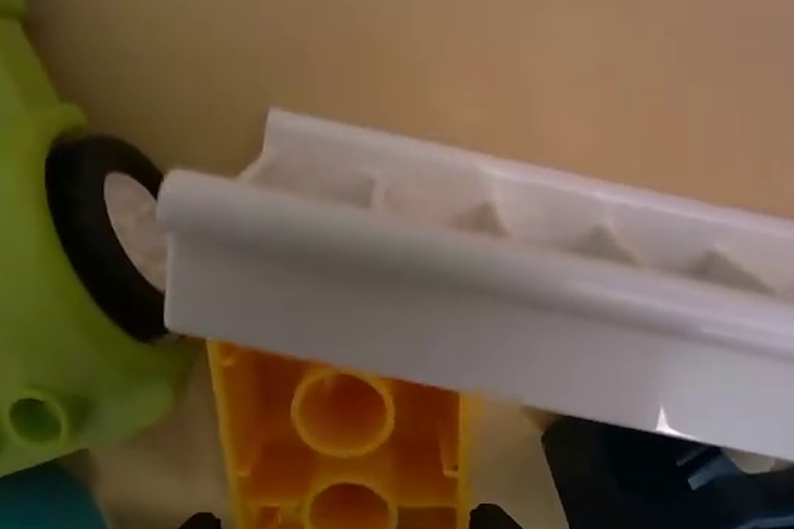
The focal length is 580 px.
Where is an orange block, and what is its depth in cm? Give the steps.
Location: (349, 517)
Edge pixels: (236, 512), (467, 512)
Size in the image = 467 − 236 = 231 px
Actual size ≈ 3.2 cm
Distance from the camera = focal length × actual size ÷ size in the image = 580 × 3.2 ÷ 231 = 8.0 cm
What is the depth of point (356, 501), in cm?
8.6
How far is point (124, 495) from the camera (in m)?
0.111
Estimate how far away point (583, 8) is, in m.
0.077
